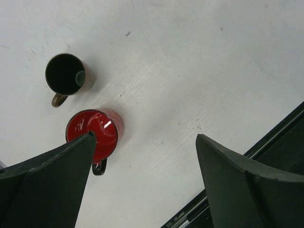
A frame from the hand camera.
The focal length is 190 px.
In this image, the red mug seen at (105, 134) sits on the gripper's left.
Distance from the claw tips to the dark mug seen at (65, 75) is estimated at 10.0 inches.
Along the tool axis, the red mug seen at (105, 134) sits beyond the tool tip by 5.3 inches.
